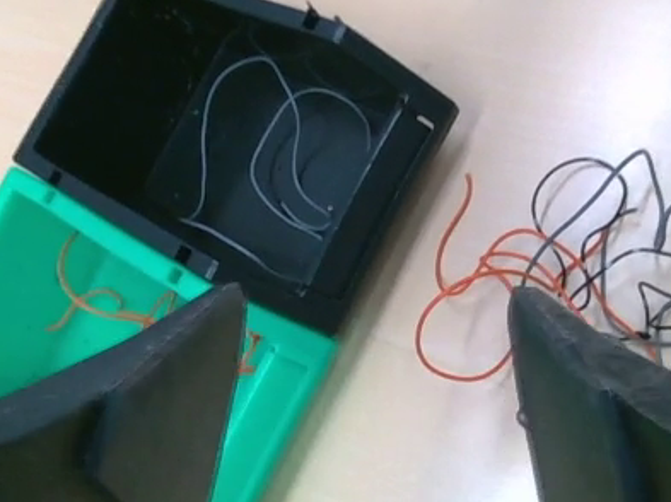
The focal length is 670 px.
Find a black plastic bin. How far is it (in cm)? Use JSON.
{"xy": [231, 125], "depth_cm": 37.8}
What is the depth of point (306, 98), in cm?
36.6
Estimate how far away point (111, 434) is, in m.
0.083
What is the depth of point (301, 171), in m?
0.357
